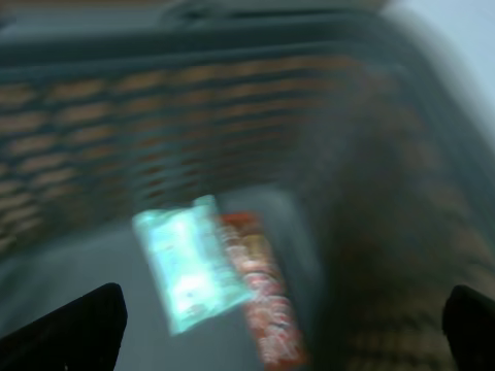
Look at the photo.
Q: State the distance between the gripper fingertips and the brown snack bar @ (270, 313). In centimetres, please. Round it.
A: 30 cm
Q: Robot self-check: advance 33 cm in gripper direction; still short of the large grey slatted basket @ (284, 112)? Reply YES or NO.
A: NO
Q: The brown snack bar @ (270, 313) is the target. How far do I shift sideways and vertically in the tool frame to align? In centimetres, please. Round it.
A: 1 cm to the left, 22 cm down
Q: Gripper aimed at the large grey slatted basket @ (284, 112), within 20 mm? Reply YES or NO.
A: YES
